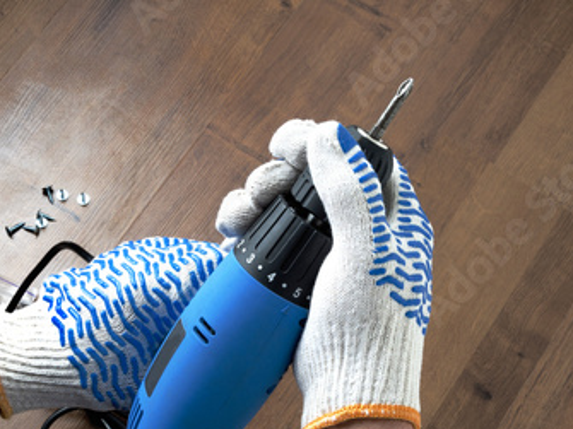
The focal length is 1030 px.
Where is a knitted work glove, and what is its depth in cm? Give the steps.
Pixel: (354, 281)
Edge pixels: (324, 123), (382, 417)
Size in pixels = √((382 − 324)² + (417 − 123)²) = 300 px
True size ≈ 19.3 cm
Distance from the camera = focal length × true size / size in pixels = 1030 × 19.3 / 300 = 66.3 cm
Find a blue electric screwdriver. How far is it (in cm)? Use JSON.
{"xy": [240, 329], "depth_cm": 67.0}
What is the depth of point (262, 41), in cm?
99.9
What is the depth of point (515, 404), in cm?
90.4
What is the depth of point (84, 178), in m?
0.960
